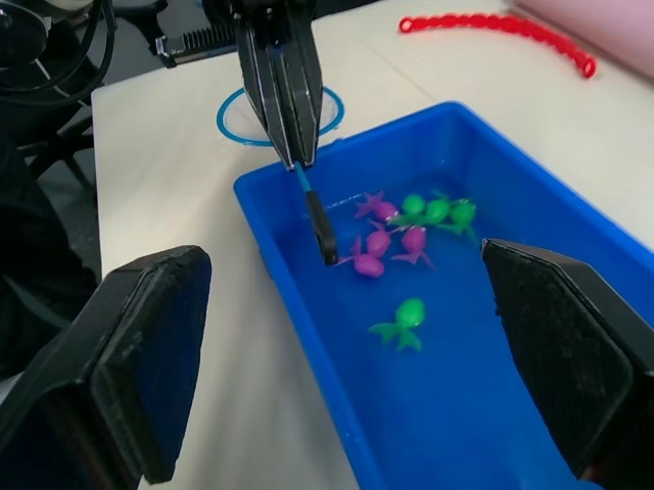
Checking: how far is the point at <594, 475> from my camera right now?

64 millimetres

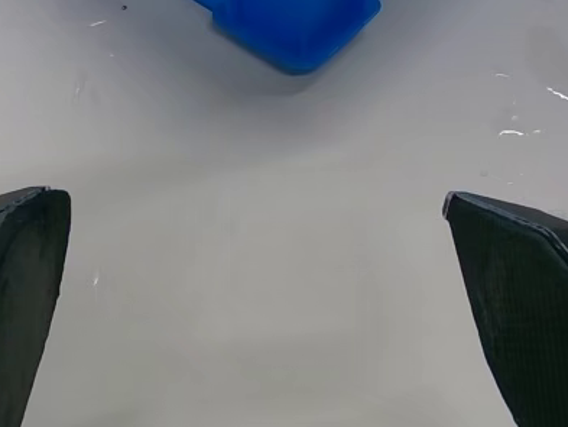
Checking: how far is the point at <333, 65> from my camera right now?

208 millimetres

